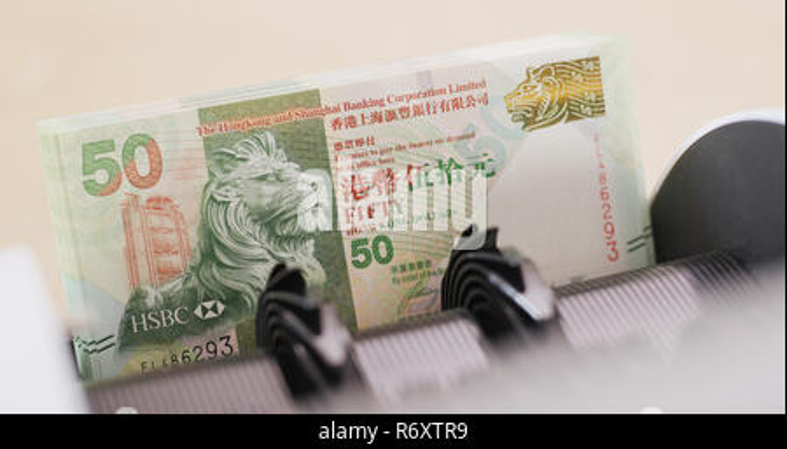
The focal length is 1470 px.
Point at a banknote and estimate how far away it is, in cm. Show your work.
Location: (338, 193)
Opposite edges: (60, 250), (632, 135)
Size in the image = √((632 - 60)² + (250 - 135)²) = 583 px
True size ≈ 14.6 cm
Distance = focal length × true size / size in the image = 1470 × 14.6 / 583 = 36.8 cm
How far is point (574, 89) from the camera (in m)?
0.38
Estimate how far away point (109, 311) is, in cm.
36.0
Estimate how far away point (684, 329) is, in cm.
33.5
